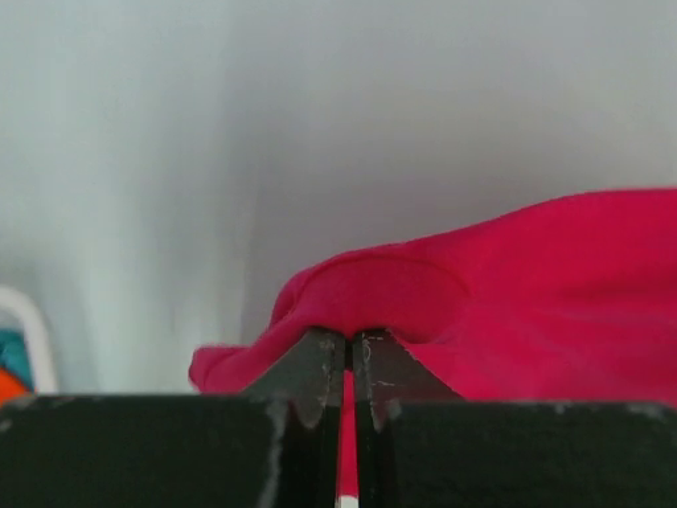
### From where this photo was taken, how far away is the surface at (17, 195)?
about 48.5 centimeters

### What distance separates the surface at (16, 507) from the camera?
about 3.2 centimeters

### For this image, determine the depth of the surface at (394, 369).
about 8.9 centimeters

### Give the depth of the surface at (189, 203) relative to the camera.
about 49.9 centimeters

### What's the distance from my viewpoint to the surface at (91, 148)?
about 49.3 centimeters

